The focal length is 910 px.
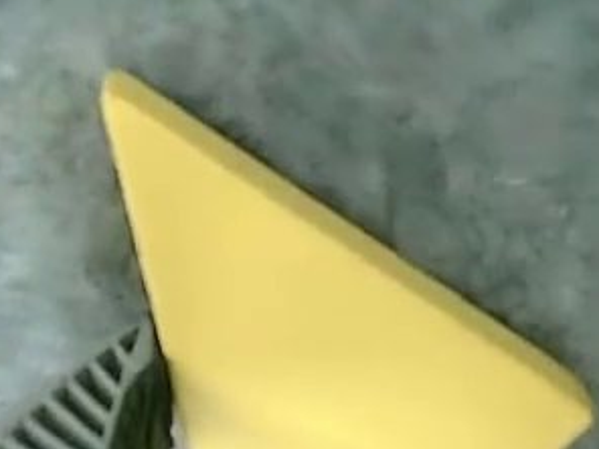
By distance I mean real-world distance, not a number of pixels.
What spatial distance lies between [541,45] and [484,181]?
0.016 meters

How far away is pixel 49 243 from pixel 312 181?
0.031m

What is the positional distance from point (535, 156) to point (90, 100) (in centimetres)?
4.9

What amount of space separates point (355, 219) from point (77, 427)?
0.038 metres

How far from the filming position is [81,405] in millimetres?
101

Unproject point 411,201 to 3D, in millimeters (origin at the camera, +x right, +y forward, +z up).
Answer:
(13, 103, 3)

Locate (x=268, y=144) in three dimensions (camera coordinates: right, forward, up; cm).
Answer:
(-0.3, 9.9, 0.9)

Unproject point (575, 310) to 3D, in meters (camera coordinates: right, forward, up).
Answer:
(0.033, 0.111, -0.010)

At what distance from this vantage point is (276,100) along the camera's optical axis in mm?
96

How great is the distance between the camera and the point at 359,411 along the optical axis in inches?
4.40

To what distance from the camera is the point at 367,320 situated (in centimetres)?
10.7

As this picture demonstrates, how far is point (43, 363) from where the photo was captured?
10.9cm

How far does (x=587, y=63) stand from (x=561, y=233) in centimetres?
2.0

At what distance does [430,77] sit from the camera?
97 mm

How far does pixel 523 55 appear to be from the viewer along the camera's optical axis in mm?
96

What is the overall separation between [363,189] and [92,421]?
0.130 ft

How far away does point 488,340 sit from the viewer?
108mm

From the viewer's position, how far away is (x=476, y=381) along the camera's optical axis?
0.110 meters
